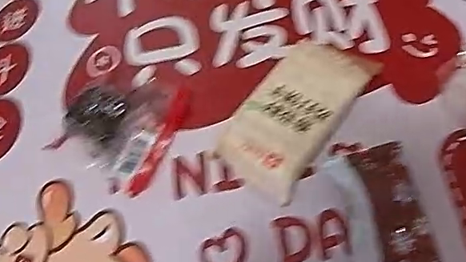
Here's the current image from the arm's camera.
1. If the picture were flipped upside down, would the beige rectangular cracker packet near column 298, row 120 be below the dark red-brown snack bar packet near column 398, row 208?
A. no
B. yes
B
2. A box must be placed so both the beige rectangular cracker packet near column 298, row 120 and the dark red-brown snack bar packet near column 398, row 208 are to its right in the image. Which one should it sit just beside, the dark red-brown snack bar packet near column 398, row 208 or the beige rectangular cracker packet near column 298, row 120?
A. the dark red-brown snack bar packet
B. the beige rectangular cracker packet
B
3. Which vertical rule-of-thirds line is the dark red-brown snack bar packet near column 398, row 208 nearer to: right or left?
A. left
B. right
B
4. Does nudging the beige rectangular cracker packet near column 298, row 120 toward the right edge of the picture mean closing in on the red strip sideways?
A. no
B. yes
A
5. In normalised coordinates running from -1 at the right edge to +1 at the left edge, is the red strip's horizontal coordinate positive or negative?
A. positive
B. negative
A
